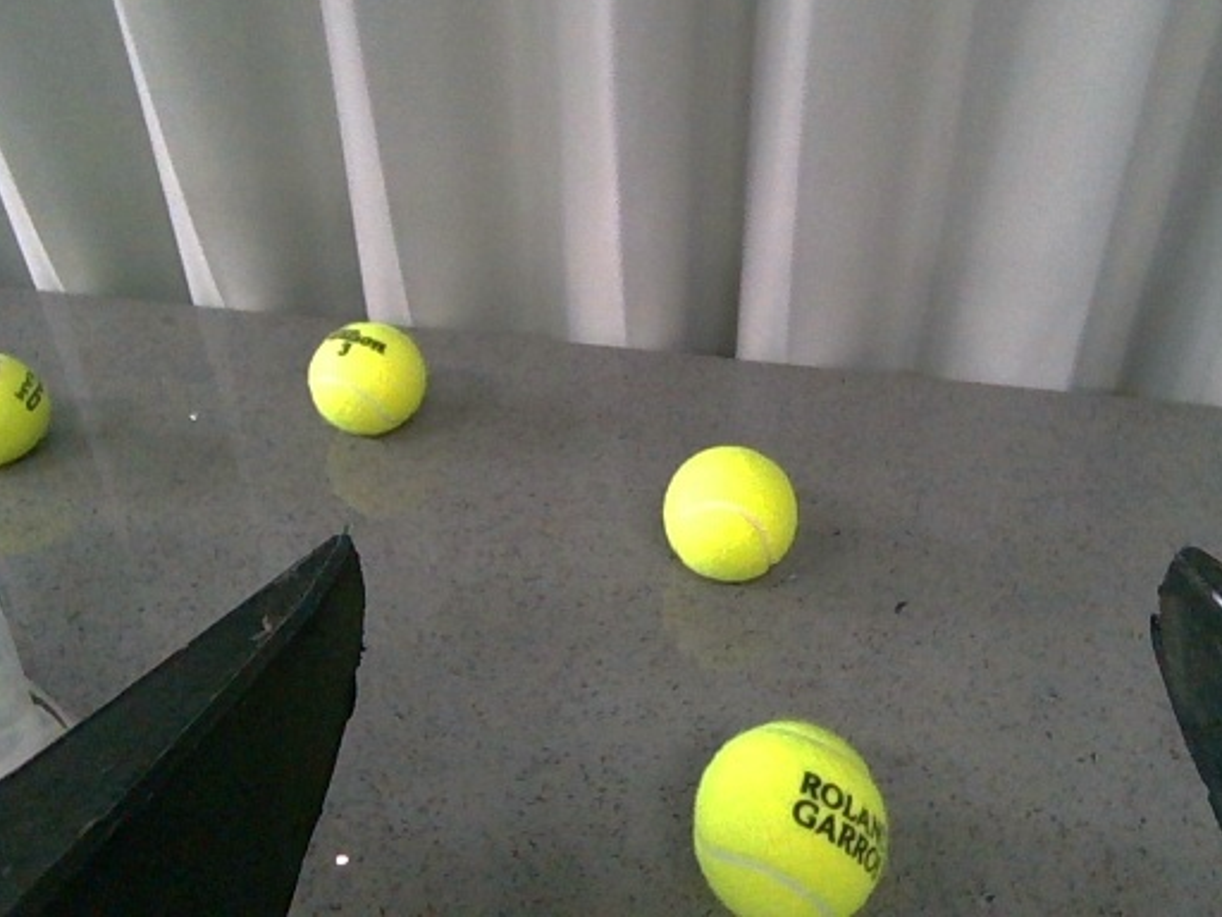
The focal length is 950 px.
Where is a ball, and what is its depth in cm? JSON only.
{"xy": [791, 820], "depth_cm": 30.1}
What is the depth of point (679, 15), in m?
0.57
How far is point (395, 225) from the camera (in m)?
0.66
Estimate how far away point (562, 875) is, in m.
0.35
